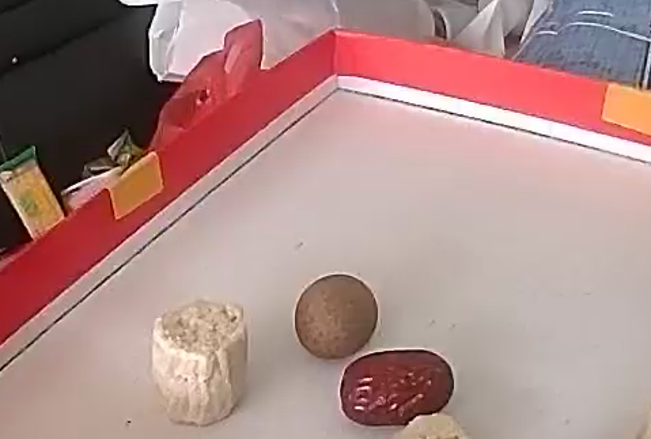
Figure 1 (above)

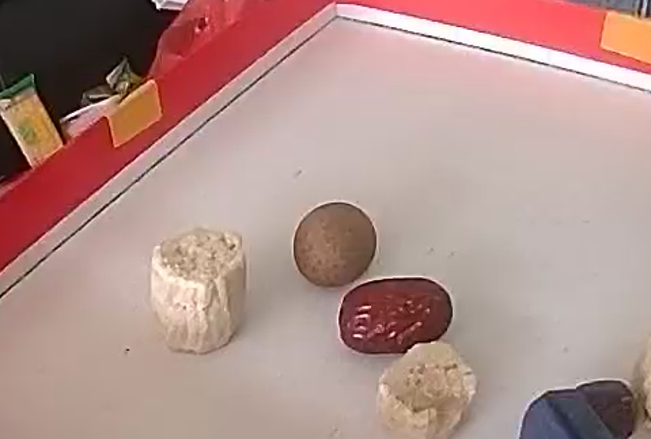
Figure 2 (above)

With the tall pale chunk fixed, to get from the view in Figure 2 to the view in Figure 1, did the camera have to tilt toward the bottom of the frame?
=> No.
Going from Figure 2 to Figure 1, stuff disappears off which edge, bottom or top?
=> Bottom.
